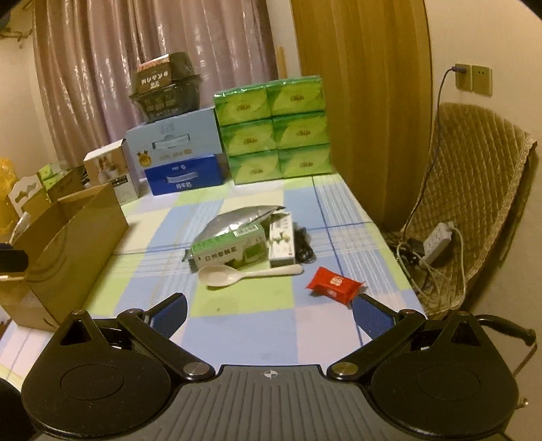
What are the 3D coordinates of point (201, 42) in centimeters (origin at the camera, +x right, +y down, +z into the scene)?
(-41.8, -116.3, 117.7)

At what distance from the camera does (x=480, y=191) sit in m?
0.506

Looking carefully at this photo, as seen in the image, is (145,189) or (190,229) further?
(145,189)

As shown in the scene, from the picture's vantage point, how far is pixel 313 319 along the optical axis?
0.298 meters

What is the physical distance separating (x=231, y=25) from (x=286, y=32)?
0.713 metres

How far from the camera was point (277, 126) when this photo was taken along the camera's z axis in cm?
56.3

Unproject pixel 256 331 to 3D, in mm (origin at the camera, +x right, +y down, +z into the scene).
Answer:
(-17, 119, 295)

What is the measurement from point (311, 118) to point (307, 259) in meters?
0.351

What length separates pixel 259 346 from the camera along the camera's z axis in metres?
0.276

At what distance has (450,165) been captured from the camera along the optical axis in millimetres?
625

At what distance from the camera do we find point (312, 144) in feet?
1.906

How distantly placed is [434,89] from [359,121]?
0.339 meters

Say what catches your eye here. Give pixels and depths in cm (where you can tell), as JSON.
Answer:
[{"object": "dark blue box", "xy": [185, 176], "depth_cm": 65.8}, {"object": "black cable", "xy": [303, 246]}, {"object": "pale blue box", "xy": [174, 142], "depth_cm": 60.2}, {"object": "black basket", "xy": [164, 88], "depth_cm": 51.3}, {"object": "red snack packet", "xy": [335, 283], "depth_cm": 31.0}, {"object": "cream spoon", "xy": [237, 274], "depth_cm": 37.6}]

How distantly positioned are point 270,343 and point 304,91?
0.516 m

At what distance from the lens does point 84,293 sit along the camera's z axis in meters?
0.367

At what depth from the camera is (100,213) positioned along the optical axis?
45.3cm

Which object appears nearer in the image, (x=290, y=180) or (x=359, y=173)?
(x=290, y=180)

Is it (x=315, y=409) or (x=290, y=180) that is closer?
(x=315, y=409)
